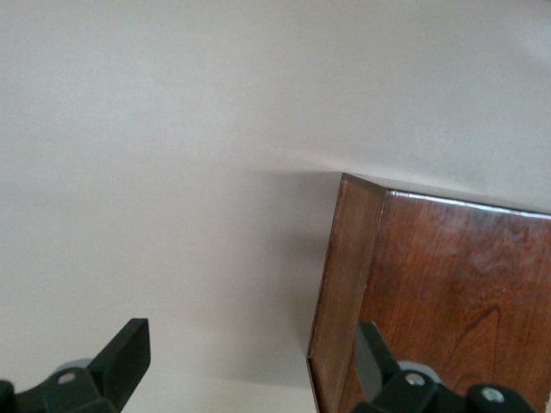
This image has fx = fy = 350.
1. The spot at pixel x=253, y=389 vs the box near x=452, y=292, which is nearer the lens?
the box near x=452, y=292
2. The spot at pixel x=390, y=107 vs the spot at pixel x=393, y=192, which is nearer the lens?
the spot at pixel x=393, y=192
3. The spot at pixel x=348, y=84 is how far from the box near x=452, y=292 (m)?
about 0.347 m
4. Less than 0.42 m between the lens and the spot at pixel x=348, y=84?
no
5. In this picture, how far from the camera is the spot at pixel x=529, y=42 (m)?
about 0.562 m
